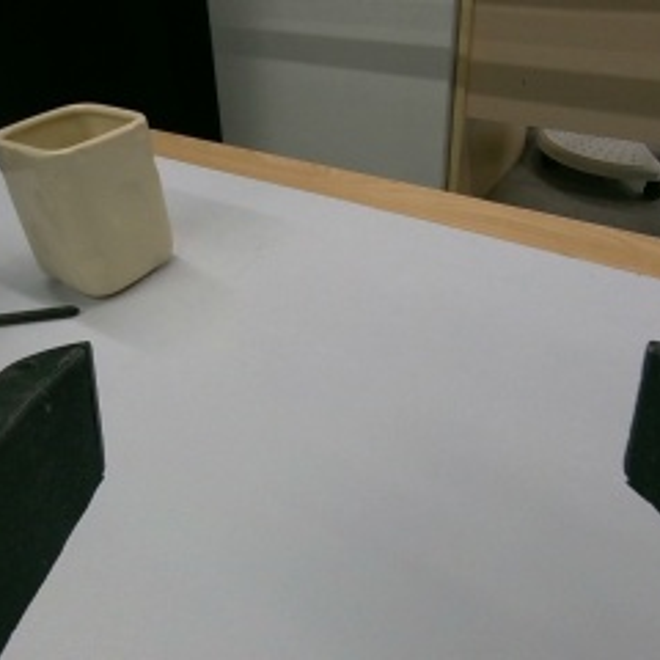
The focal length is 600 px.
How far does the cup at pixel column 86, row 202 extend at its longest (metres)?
Along its longest axis, the cup at pixel column 86, row 202 measures 0.133 metres.

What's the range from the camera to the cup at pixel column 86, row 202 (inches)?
The camera sees the cup at pixel column 86, row 202 at a depth of 14.5 inches.

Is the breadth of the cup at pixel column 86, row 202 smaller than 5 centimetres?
Nope.

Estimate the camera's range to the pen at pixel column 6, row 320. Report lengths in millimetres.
In camera coordinates, the pen at pixel column 6, row 320 has a depth of 397 millimetres.

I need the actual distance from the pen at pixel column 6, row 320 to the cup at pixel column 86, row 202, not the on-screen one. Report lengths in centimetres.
A string stretched from the pen at pixel column 6, row 320 to the cup at pixel column 86, row 202 would measure 10.1 centimetres.

